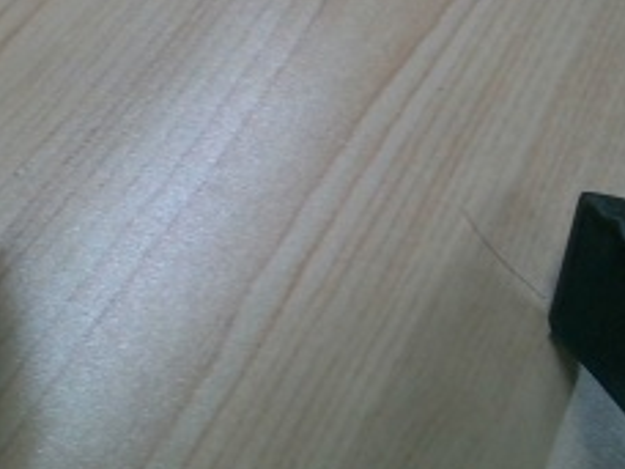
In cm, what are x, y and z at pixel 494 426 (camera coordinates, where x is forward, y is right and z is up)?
(9.7, 2.8, -3.0)

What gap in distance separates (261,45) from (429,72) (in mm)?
33

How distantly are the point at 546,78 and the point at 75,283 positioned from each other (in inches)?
3.86

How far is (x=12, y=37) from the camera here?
0.110 metres

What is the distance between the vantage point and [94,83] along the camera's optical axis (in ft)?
0.358

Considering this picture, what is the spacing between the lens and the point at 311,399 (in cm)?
9.4

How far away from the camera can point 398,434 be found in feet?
0.310

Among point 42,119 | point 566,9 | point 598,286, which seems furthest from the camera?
point 566,9

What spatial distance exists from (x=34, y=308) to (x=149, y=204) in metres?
0.026

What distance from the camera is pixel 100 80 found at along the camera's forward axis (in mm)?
110

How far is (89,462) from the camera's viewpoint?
85 mm

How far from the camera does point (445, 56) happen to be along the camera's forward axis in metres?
0.123

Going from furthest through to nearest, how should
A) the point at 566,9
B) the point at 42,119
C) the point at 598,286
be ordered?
the point at 566,9 > the point at 42,119 > the point at 598,286

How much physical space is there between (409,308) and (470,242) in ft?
0.055

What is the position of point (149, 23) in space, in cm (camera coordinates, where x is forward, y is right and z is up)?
(11.6, -3.3, 4.3)

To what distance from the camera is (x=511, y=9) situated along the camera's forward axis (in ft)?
0.426

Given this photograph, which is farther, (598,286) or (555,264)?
(555,264)

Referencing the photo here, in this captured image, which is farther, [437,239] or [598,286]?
[437,239]

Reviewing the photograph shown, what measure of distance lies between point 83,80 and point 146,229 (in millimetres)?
34

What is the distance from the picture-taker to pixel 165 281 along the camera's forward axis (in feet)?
0.319

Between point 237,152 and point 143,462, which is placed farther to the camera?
point 237,152

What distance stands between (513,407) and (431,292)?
21 mm

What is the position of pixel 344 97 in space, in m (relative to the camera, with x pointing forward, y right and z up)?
(0.116, 0.006, 0.026)
